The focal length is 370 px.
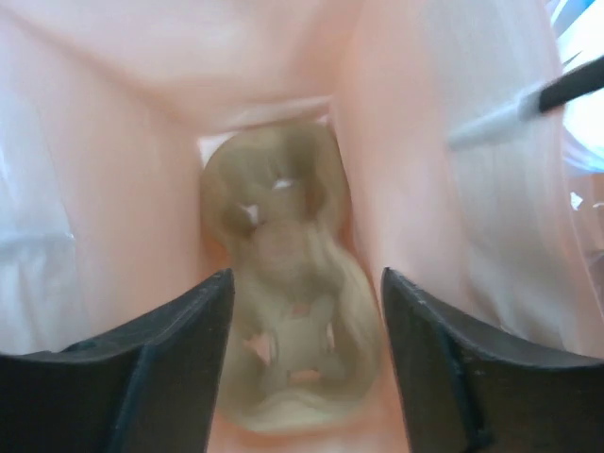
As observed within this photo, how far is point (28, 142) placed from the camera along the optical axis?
98 mm

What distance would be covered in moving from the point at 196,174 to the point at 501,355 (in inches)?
5.60

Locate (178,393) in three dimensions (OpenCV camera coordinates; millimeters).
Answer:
(-32, 39, 90)

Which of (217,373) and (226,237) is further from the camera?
(226,237)

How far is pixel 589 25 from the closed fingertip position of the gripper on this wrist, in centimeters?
21.8

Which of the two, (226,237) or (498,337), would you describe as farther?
(226,237)

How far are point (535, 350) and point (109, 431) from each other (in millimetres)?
79

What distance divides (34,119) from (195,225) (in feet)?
0.248

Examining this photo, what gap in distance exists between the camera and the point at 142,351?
0.236ft

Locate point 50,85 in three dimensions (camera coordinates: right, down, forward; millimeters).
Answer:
(-73, -41, 103)

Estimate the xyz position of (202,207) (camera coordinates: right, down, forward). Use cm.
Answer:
(-4.8, -1.1, 16.7)

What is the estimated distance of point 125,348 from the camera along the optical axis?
7.2 centimetres

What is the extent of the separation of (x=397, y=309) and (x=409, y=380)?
0.024 m

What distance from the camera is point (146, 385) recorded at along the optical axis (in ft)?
0.239

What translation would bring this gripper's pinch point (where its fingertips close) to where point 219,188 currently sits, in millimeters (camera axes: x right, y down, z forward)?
(-39, -37, 15)

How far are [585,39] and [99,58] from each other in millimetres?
254

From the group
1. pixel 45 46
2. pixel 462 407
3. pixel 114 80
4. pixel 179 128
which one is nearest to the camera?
pixel 462 407

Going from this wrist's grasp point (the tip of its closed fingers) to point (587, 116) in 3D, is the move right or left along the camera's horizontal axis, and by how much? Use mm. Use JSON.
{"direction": "right", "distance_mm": 170}

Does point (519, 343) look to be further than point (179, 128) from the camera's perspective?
No

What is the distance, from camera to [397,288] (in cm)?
12.6

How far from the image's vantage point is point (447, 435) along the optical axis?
3.19 inches

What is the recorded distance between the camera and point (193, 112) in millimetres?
158

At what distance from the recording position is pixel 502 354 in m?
0.066

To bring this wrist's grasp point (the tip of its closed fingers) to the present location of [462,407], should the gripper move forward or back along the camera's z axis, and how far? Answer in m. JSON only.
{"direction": "back", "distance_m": 0.077}

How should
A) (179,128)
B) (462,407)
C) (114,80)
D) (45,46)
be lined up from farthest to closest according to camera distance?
(179,128), (114,80), (45,46), (462,407)

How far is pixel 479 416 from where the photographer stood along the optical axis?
0.216ft

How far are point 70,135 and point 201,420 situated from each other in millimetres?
93
